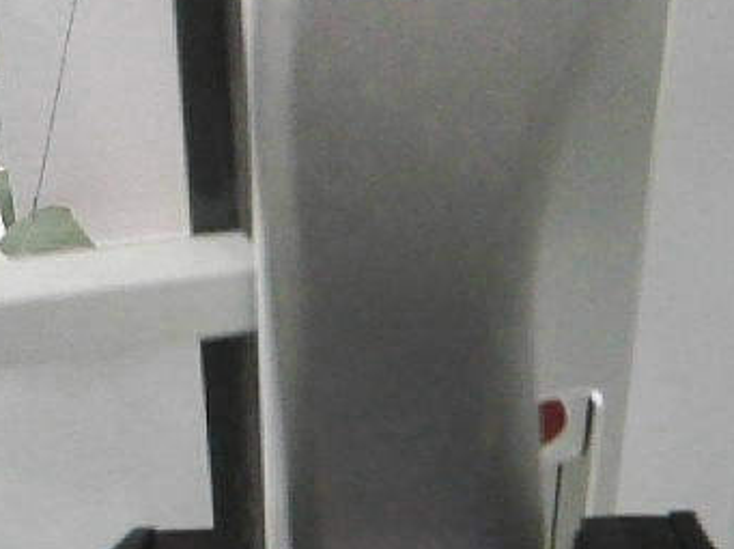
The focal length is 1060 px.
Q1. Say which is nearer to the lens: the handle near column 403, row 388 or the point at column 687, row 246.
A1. The handle near column 403, row 388

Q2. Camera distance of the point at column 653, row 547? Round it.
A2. Approx. 4 in

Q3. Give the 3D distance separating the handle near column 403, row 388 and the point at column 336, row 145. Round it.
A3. Approx. 1 in

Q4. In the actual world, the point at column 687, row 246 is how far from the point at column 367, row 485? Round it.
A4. Approx. 8 in

